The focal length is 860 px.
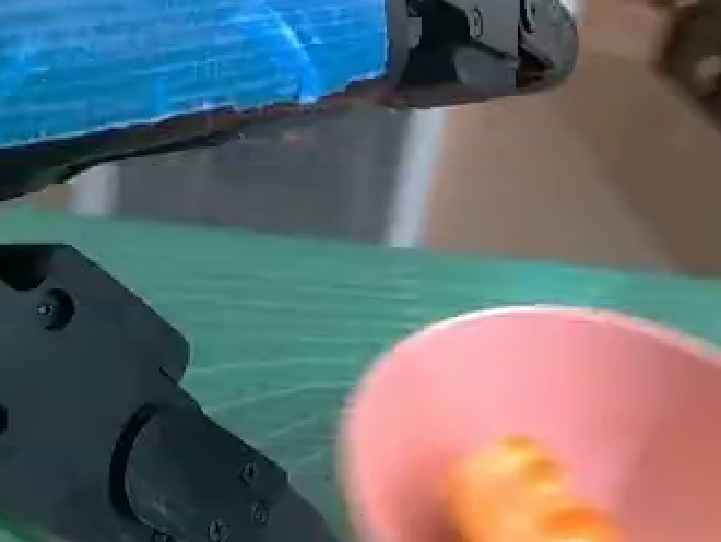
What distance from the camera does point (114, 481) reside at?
0.291ft

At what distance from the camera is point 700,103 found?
9.304 feet

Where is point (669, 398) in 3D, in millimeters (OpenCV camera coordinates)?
(134, 55, 368)

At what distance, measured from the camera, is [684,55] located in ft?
9.685

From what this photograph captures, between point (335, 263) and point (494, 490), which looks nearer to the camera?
point (494, 490)

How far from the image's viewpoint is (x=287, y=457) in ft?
1.317

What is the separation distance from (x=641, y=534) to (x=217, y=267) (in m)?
0.282

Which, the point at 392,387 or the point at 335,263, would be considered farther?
the point at 335,263

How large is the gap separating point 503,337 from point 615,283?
9.82 inches

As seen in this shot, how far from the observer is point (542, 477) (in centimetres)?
32.1

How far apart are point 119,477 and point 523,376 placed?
29.4 centimetres

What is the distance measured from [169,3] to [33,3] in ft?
0.038

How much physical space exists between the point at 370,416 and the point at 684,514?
0.156m

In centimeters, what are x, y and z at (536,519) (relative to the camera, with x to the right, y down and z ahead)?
(6.3, 8.8, 30.6)

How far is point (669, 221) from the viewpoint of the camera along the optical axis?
2117 mm

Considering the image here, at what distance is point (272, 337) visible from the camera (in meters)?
0.474

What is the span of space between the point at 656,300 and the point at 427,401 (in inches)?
11.48

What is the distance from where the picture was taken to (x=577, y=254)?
6.291 ft

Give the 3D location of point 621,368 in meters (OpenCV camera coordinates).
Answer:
(0.114, 0.042, 0.372)

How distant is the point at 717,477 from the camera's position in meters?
0.356
